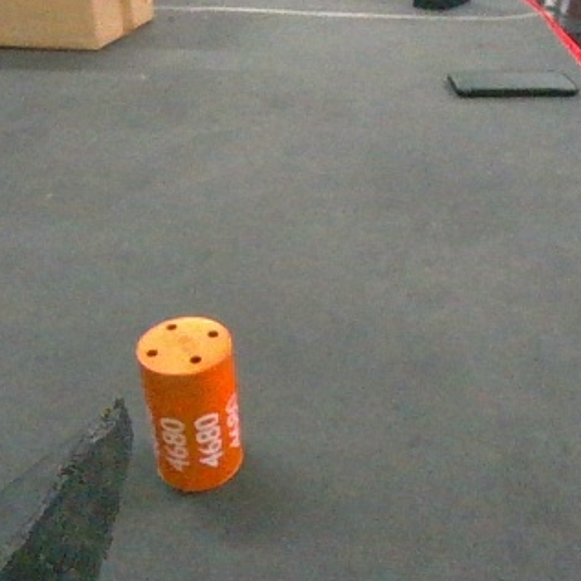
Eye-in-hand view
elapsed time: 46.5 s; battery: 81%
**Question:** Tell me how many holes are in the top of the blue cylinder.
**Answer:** The cylinder is orange, not blue, and its top has four holes.

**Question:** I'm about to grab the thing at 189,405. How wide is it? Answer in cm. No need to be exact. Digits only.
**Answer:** 4

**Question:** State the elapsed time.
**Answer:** The elapsed time is 46.5 s.

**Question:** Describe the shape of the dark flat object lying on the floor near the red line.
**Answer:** A flat rectangular slab

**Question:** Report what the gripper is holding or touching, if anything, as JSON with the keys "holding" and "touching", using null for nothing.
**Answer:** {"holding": null, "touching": null}

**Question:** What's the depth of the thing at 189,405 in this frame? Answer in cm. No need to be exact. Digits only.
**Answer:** 35

